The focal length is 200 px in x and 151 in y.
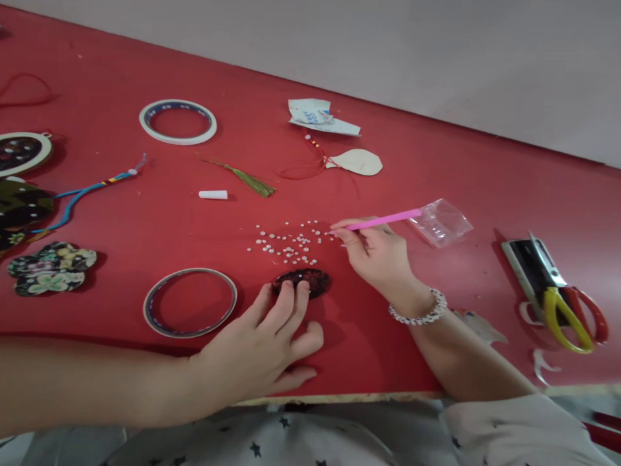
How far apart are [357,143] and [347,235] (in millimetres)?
240

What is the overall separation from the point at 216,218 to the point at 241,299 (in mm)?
127

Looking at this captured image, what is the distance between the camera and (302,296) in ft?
0.703

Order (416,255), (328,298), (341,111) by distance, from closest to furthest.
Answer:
(328,298) → (416,255) → (341,111)

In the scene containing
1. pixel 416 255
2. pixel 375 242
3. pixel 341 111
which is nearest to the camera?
pixel 375 242

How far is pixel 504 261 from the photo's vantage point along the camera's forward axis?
1.221 ft

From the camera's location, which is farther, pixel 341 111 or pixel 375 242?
pixel 341 111

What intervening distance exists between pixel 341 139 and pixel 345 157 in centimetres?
5.1

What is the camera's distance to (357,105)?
388mm

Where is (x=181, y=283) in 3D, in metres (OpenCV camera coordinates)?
(-0.134, 0.069, 0.197)

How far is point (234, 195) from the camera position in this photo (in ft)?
0.818

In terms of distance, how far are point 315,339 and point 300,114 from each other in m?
0.407

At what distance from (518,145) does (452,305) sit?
20.28 inches

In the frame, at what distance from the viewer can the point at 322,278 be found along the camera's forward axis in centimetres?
24.8

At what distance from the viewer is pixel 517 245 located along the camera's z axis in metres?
0.399

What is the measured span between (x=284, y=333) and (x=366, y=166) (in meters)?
0.323

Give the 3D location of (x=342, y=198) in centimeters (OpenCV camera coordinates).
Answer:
(4.5, -6.7, 30.4)

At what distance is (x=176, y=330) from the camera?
0.185 meters

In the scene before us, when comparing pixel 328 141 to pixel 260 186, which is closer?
pixel 260 186

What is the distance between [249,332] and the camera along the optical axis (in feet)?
0.553

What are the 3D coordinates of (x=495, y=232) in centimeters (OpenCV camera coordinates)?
(31.7, -0.2, 39.3)

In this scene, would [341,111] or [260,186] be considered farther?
[341,111]

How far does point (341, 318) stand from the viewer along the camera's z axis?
0.805 feet
